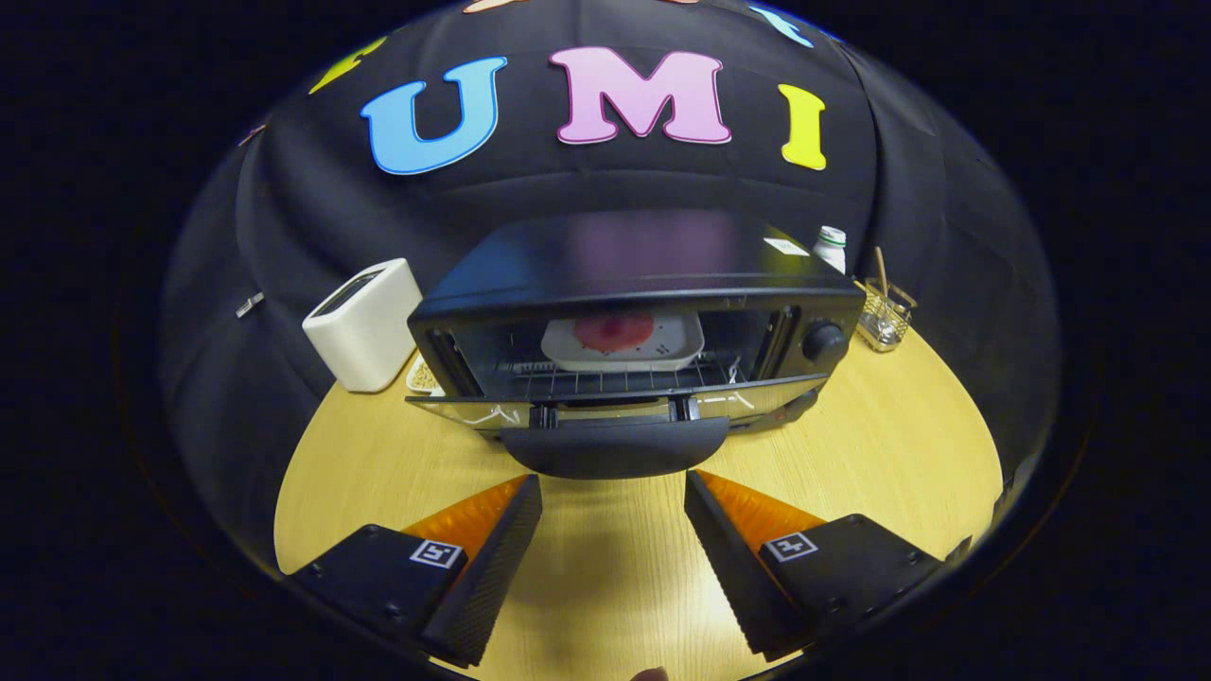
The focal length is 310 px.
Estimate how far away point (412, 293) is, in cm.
41.1
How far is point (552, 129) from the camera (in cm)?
44.9
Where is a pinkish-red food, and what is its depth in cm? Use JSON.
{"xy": [607, 334], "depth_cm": 29.0}
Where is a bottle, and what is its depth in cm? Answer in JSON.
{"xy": [830, 244], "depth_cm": 31.1}
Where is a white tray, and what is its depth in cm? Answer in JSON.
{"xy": [666, 353], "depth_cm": 26.7}
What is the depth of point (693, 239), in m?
0.239
